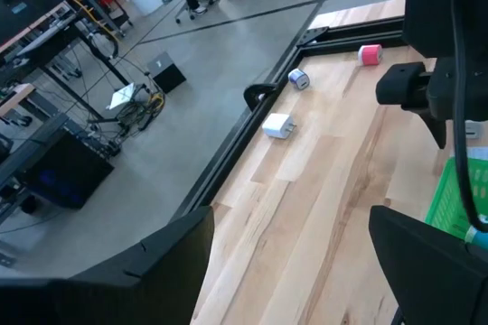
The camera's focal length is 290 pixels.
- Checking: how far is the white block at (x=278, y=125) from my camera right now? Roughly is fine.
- 516 mm
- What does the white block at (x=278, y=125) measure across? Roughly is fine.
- 55 mm
